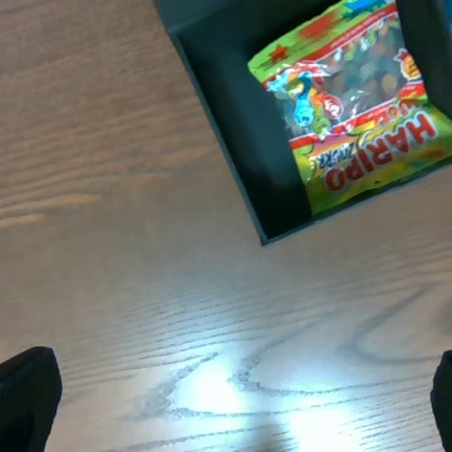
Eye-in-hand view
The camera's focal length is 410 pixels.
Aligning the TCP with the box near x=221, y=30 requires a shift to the left.
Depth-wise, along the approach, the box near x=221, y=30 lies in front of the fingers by 12.0 inches.
